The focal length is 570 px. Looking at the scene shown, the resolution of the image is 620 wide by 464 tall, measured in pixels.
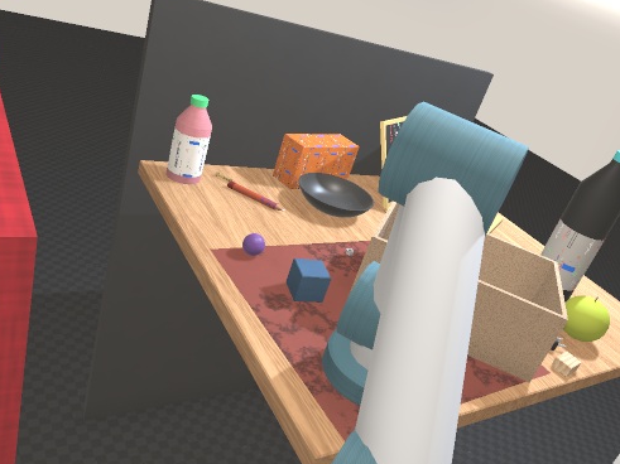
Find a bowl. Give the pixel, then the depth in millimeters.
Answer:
[335,194], 1206 millimeters

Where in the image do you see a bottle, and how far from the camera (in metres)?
[587, 221], 0.991 metres

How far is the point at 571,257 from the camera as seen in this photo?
1.023 meters

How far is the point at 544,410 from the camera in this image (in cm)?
200.9

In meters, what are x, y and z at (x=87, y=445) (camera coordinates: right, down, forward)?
(-0.527, 0.511, 1.398)

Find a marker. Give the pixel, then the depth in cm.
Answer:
(254, 196), 108.2 cm

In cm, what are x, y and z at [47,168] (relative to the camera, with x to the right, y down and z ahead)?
(-111.5, -27.3, 249.9)

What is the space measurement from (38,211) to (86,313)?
2.032ft

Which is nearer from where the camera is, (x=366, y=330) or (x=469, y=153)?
(x=469, y=153)

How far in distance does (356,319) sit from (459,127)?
10.35 inches

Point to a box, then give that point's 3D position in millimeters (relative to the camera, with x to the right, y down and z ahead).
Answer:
(313, 156), at (10, -156, 1175)

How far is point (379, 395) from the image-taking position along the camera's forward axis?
43.1 centimetres

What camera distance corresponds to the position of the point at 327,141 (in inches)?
47.74

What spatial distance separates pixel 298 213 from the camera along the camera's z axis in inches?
43.15

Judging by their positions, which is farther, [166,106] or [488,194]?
[166,106]

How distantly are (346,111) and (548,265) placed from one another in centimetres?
59.5

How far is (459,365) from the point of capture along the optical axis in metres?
0.441

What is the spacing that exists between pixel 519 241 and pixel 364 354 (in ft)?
2.533

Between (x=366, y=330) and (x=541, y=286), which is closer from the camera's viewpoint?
(x=366, y=330)

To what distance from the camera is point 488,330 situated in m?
0.817

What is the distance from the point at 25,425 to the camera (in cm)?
140.2
